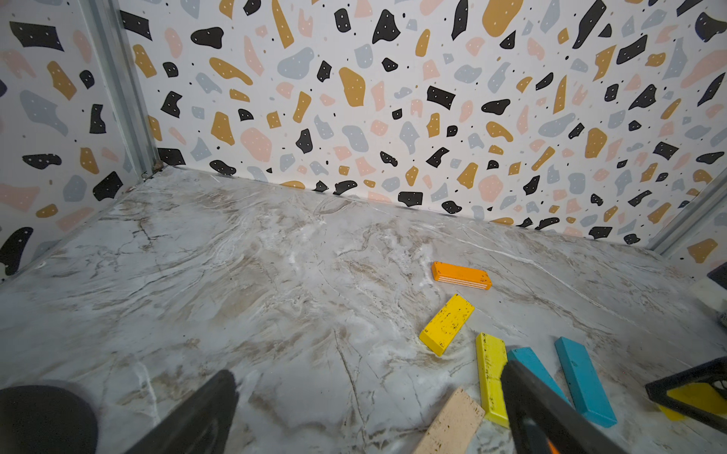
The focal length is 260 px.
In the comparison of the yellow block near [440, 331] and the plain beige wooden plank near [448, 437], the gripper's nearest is the plain beige wooden plank.
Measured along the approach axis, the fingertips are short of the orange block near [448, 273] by 10.0 inches.
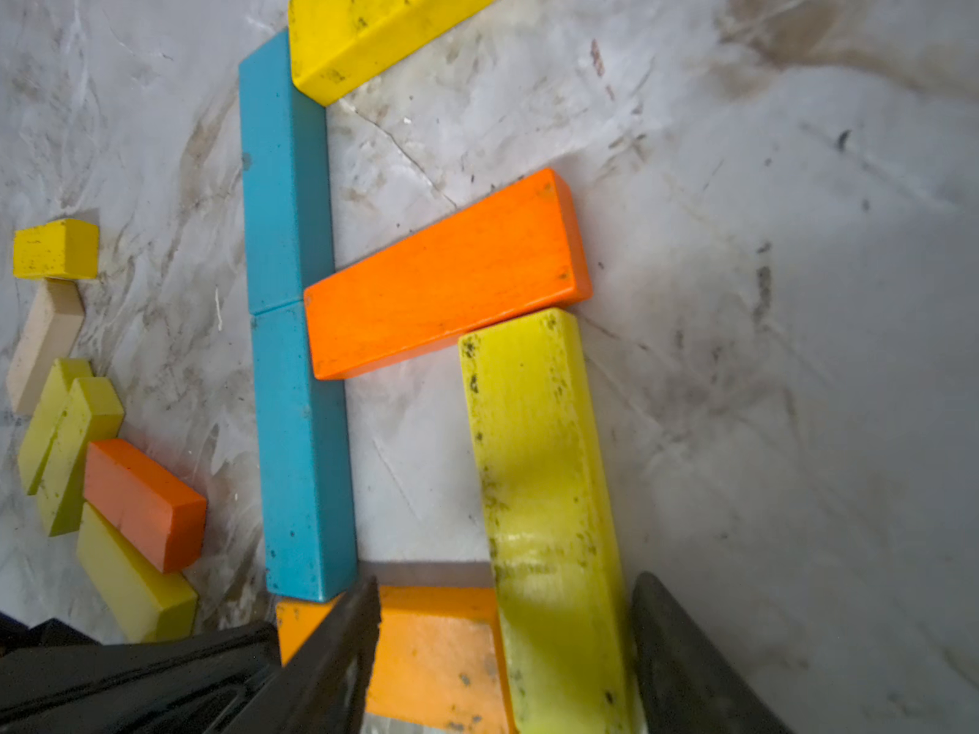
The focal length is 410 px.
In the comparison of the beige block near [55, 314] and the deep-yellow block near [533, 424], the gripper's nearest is the deep-yellow block.
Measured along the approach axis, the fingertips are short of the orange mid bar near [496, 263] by 1.5 inches.
